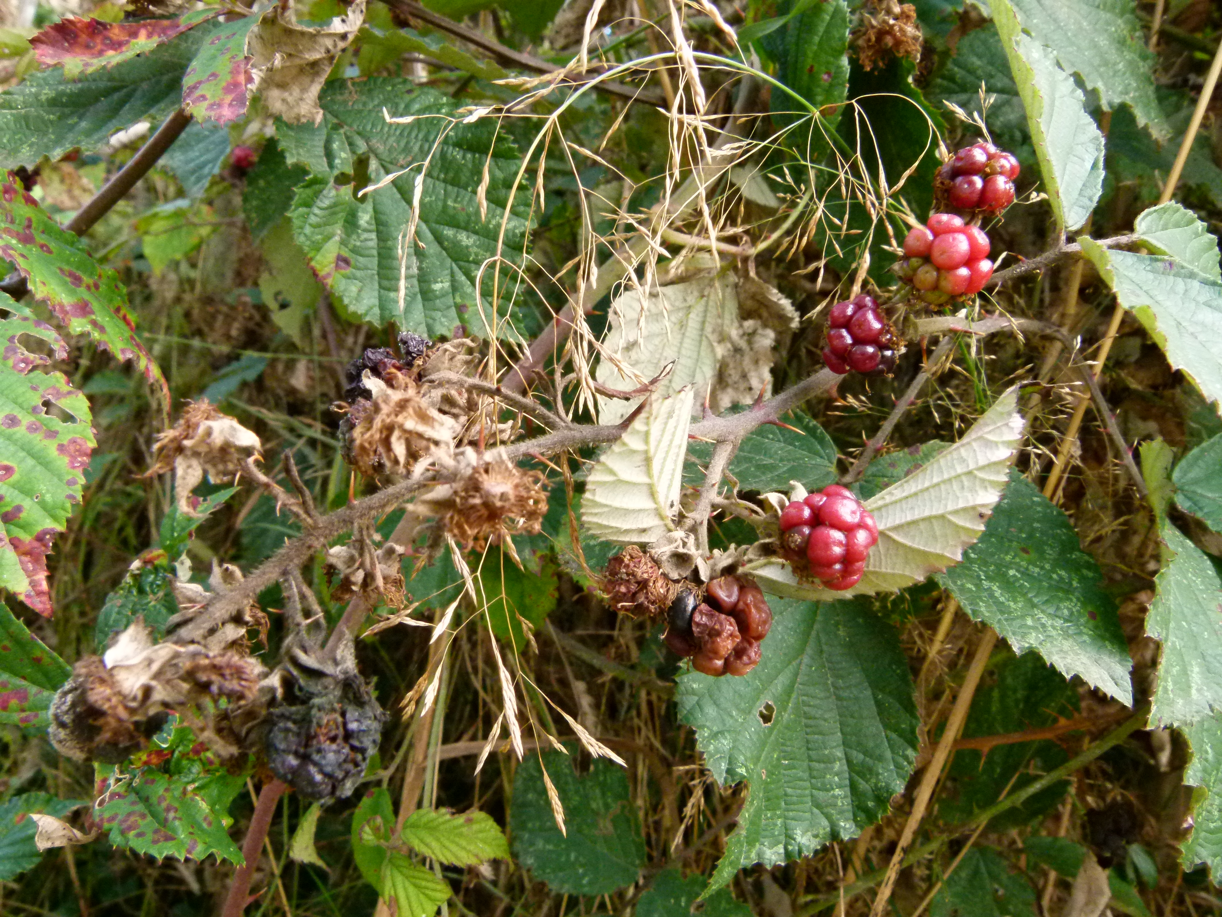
Question: Answer this for the image: the white underside of leaf near column 928, row 512 closer to the camera than the green serrated leaf near column 808, row 731? Yes or no?
Answer: yes

Question: Is the gap between the camera and the reddish leaf near column 105, row 40 smaller than 20 inches? Yes or no?
Answer: yes

Question: Tell me the distance from the camera to the spot at column 447, row 184. Give it in inches. Leave out the unit.
Answer: 10.1

Question: Between the spot at column 869, row 787 and the cluster of red berries near column 829, row 536, what's closest to the camera?
Answer: cluster of red berries near column 829, row 536

Question: How much distance separates the camera from the spot at column 933, row 482 in inches? Leave out the unit.
Answer: 7.6

Question: Is it more than 10 inches from the camera to the spot at column 950, row 273? Yes or no?
Answer: no

Question: Estimate, in the real 3D scene, the distance from the reddish leaf near column 105, row 40 to the green serrated leaf near column 808, row 731. Give it in inches. Leave out the unit.
Answer: 8.0

